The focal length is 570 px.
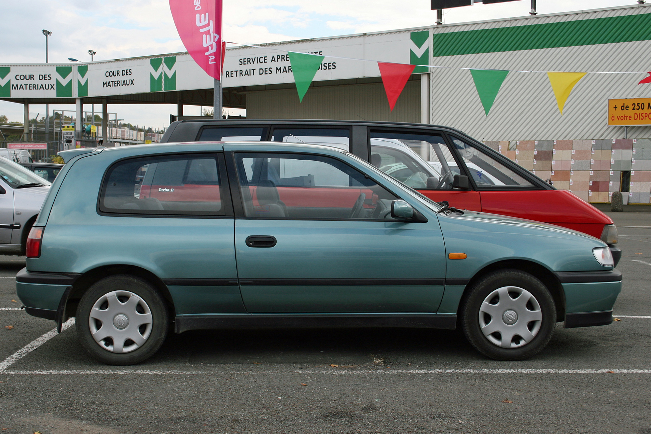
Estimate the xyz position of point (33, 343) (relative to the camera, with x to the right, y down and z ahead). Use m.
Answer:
(-2.40, 1.04, 4.71)

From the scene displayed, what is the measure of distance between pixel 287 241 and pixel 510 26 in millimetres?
20090

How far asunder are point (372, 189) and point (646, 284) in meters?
5.22

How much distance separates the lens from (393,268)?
403 cm

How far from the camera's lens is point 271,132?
5.56 m

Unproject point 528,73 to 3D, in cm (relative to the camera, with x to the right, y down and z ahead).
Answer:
(763, -540, 2152)

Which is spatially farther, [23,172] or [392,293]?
[23,172]

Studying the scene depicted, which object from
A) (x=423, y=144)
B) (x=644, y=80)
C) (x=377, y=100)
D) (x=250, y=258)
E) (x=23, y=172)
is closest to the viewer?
(x=250, y=258)

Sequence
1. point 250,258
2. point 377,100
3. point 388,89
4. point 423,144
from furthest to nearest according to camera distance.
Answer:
point 377,100 > point 388,89 > point 423,144 > point 250,258

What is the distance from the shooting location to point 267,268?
400 centimetres

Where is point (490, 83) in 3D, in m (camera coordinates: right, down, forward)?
(4.05, -3.27, 14.02)

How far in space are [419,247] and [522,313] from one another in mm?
888

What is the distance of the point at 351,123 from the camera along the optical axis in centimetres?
565

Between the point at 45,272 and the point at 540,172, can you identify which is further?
the point at 540,172

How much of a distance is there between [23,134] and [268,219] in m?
41.0

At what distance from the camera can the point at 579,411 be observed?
331 centimetres

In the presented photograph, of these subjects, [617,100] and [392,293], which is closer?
[392,293]

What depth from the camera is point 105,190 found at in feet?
13.7

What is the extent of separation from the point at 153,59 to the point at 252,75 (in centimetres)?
578

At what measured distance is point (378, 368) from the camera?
4.07 meters

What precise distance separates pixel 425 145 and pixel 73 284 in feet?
11.3

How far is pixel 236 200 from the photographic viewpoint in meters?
4.12

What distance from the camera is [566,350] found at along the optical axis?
14.9 feet
